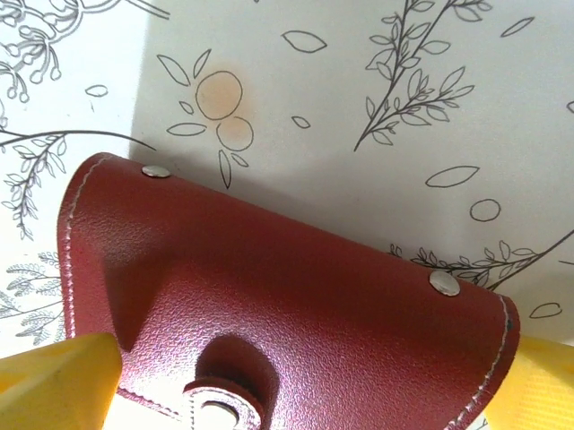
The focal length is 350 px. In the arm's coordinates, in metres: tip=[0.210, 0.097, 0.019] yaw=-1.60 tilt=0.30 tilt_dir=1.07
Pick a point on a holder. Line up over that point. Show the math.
Holder: at (269, 304)
Going straight down, the gripper lands at: (294, 348)
Error right in the image ≈ -0.002 m
Error up in the image ≈ 0.022 m
Image right, in the arm's axes = (cos(yaw), sin(yaw)) = (cos(-1.60), sin(-1.60)) = (-0.029, -1.000)
Image up, in the arm's axes = (-sin(yaw), cos(yaw)) = (1.000, -0.029)
Move = error right · image right + error up · image up = -0.002 · (-0.029, -1.000) + 0.022 · (1.000, -0.029) = (0.022, 0.001) m
New position = tip + move = (0.210, 0.097) + (0.022, 0.001) = (0.232, 0.098) m
Distance to move = √(0.022² + 0.001²) = 0.022 m
Already lined up (within 0.02 m)? 0.022 ≥ 0.02, so no
